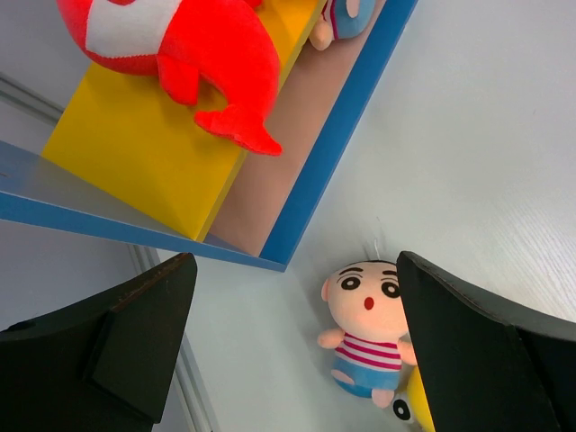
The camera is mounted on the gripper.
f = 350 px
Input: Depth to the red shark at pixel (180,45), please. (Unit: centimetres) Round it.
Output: 25 centimetres.
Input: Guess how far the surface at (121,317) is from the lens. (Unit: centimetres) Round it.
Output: 9 centimetres.
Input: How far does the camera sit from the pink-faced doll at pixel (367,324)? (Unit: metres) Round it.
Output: 0.41 metres.
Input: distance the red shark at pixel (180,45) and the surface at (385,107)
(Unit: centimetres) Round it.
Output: 38 centimetres.
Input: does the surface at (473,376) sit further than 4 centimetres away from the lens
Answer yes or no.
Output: Yes.
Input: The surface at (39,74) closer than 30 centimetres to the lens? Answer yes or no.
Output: No.
